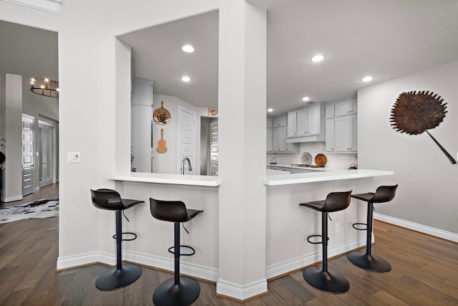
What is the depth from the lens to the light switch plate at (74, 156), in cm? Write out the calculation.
Opposite edges: (67, 157), (81, 157)
True size parallel to the image plane ≈ 14.2 cm
Size in pixels = 81 - 67 = 14 px
Focal length ≈ 210 px
Depth = focal length × true size / size in pixels = 210 × 14.2 / 14 = 213.0 cm
